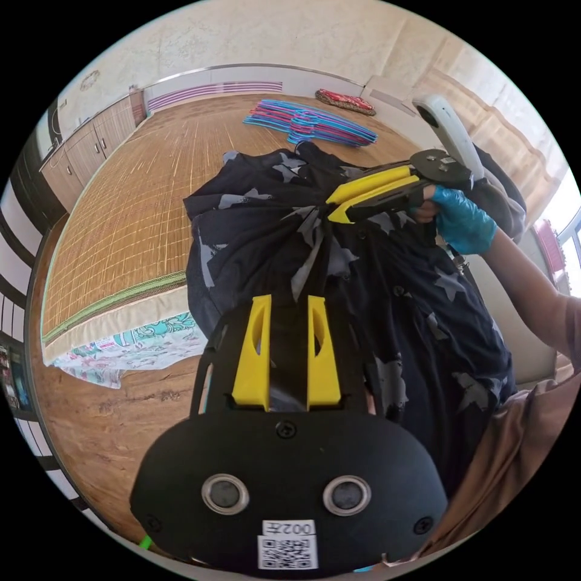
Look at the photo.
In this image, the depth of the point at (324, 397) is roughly 6.1 cm.
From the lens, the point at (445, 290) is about 31.7 cm away.
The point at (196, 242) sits 26.7 cm from the camera.
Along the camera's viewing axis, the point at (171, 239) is 29.1 cm out.
